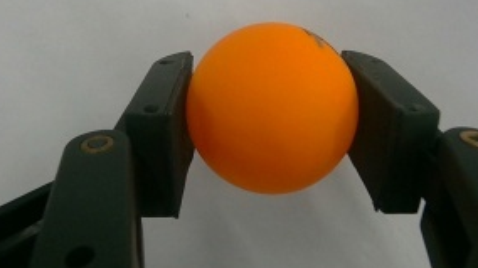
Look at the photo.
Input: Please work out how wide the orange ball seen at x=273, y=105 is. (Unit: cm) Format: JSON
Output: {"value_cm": 4.2}
